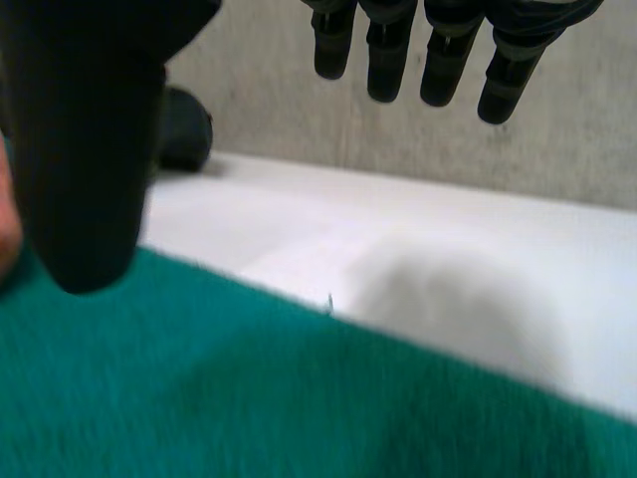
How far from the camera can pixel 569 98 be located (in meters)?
0.41

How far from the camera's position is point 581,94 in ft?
1.33

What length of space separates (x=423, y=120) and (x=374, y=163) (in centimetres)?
8.7

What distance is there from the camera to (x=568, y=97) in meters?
0.41

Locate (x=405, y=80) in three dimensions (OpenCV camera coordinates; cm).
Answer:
(11.4, -19.6, 49.2)

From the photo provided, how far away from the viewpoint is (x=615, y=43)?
0.38 meters

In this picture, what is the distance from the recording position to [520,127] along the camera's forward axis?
0.44 meters

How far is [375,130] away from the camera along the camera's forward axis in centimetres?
53.4

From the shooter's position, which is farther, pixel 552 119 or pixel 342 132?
pixel 342 132

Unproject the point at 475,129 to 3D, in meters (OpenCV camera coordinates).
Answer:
(0.193, -0.127, 0.470)

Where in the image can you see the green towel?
[299,398]

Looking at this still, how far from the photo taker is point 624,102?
1.280 feet

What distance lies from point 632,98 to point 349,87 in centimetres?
31.3

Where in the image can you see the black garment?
(184, 129)

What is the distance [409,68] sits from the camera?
0.48 m

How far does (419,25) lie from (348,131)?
158mm

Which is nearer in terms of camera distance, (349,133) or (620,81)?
(620,81)

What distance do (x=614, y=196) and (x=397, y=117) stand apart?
0.26m
